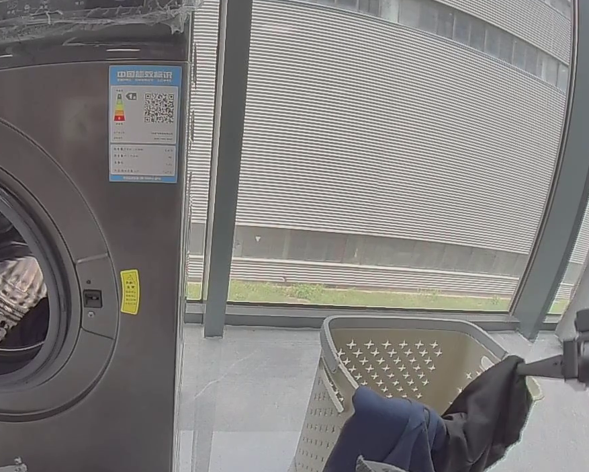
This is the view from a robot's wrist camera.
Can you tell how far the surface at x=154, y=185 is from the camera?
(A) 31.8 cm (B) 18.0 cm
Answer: A
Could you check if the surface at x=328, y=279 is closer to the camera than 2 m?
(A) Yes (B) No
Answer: A
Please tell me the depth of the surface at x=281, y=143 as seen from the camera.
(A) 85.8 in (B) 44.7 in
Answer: B
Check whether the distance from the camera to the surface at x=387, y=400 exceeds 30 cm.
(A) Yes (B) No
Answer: A
